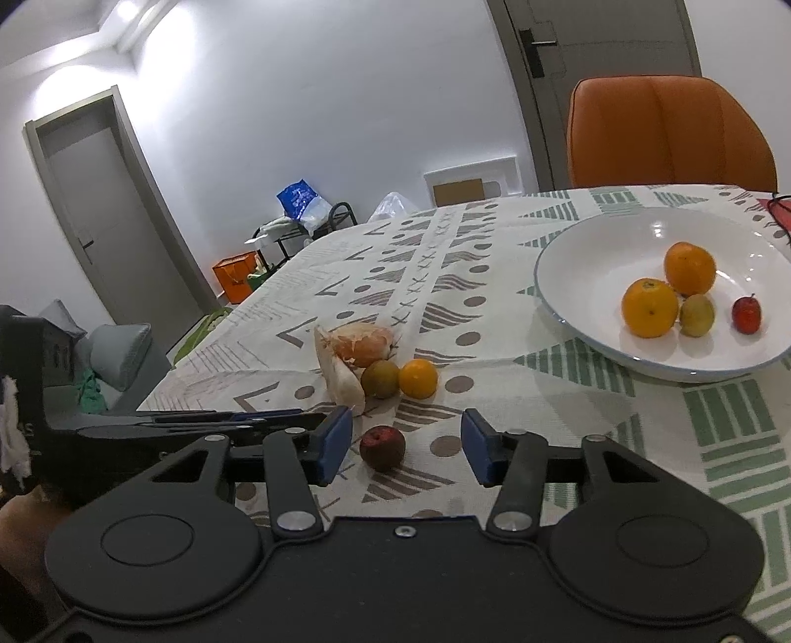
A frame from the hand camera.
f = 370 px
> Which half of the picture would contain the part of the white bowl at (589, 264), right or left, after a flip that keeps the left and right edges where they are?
right
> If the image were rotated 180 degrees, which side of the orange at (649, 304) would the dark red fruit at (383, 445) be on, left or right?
right
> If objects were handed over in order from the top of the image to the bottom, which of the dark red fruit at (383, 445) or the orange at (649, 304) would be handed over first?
the orange
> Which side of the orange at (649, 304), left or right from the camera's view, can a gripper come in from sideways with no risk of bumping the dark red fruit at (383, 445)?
right
